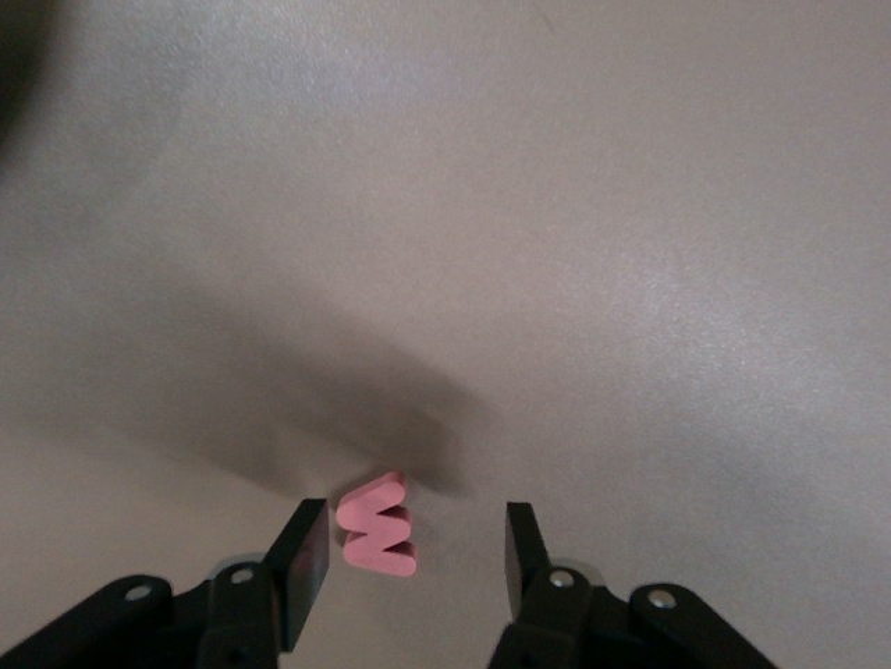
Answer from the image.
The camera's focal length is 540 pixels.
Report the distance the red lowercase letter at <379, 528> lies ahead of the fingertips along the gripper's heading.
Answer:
Roughly 0.016 m.
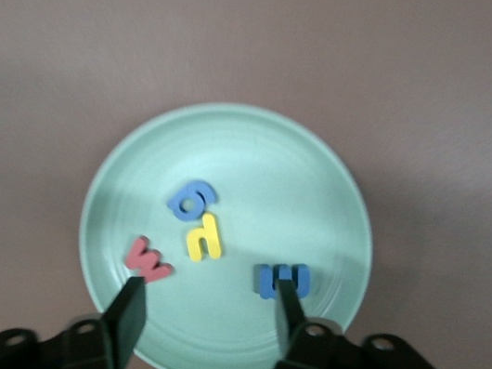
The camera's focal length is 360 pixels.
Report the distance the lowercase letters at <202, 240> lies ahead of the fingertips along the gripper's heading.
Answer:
Roughly 0.103 m.
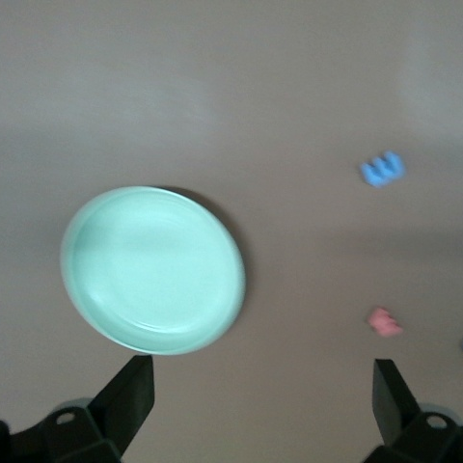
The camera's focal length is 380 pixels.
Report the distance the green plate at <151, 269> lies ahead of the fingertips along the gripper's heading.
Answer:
Roughly 0.274 m.
